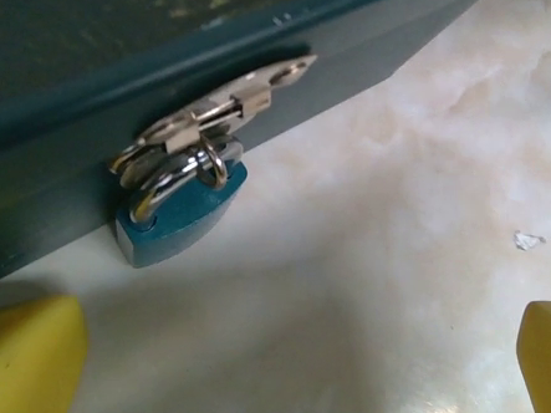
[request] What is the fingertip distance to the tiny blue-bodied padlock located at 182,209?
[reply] Distance is 3.2cm.
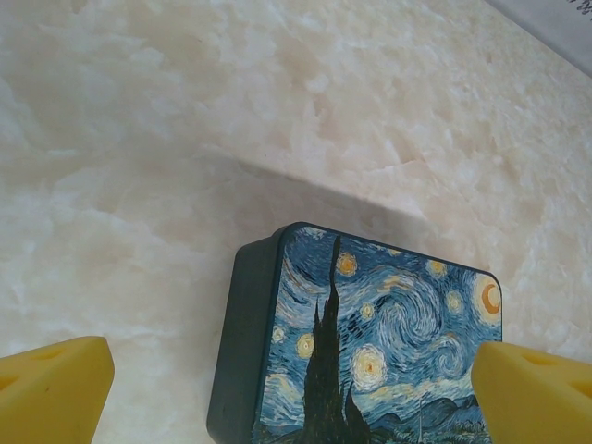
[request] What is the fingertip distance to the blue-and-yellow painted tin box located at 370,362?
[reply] Distance is 11.2cm.
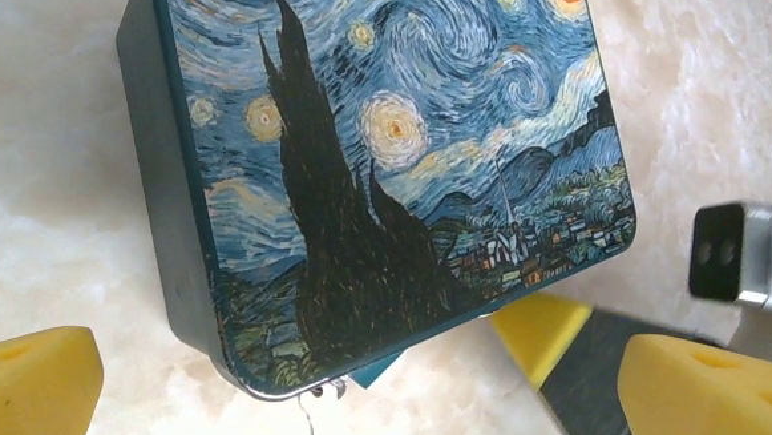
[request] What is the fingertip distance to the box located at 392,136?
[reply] Distance is 7.3cm.
